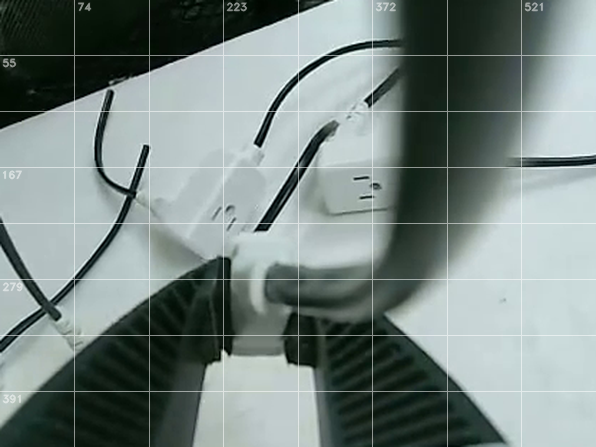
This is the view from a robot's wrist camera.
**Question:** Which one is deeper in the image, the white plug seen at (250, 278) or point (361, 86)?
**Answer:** Point (361, 86)

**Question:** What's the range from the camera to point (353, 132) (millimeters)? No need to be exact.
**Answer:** Roughly 297 millimetres

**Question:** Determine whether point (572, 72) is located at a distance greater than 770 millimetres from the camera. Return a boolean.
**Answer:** False

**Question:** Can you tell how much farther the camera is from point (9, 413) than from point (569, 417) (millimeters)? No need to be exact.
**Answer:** Roughly 68 millimetres

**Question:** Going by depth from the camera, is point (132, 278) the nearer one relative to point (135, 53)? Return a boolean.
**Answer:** True

